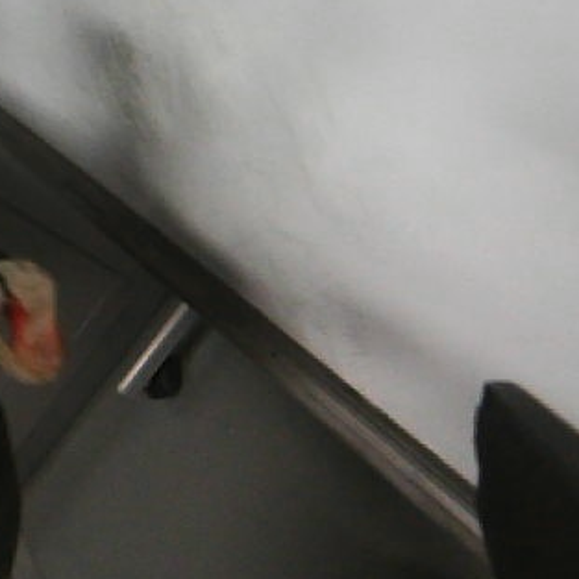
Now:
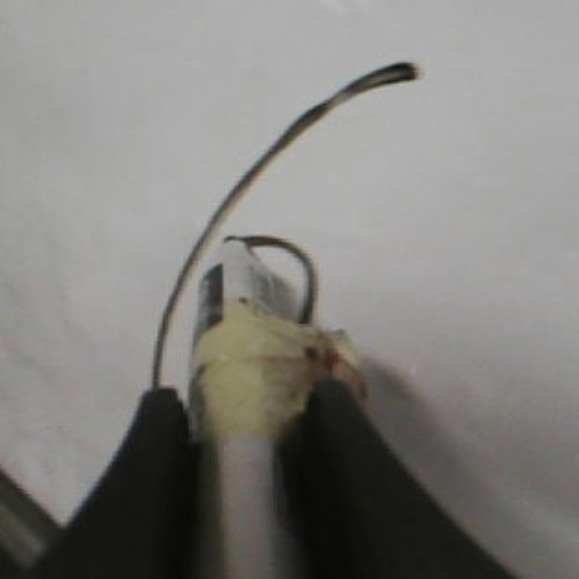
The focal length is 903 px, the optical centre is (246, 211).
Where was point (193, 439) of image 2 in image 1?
on the gripper
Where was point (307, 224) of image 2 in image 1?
[516, 68]
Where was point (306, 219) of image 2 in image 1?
[513, 63]
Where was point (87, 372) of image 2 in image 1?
[339, 240]
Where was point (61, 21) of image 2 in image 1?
out of view
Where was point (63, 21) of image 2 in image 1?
out of view
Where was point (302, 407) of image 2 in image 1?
on the gripper
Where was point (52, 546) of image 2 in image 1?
on the gripper
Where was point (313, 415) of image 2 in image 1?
on the gripper
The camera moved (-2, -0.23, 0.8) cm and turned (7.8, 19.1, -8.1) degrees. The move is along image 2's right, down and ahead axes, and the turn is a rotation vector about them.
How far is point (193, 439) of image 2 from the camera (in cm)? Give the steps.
Match in image 1: it moves with the camera, so can't triangulate
Depth ≈ 10.3 cm
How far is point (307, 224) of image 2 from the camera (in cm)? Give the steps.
Match in image 1: (516, 68)
Lens distortion: small
With the camera's turn undone = (516, 68) rotated by (-7.8, -19.1, 8.1) degrees = (215, 213)
Parallax in x = 215 - 307 = -92 px
Pixels from centre = 215 - 246 = -31 px
Depth = (focal length · move right - pixels from centre · move ahead) / parallax = (903 · (-2) - (-31) · 0.8) / (-92) = (-1806 - (-24.8)) / (-92) = -1781.2 / (-92) = 19.4 cm
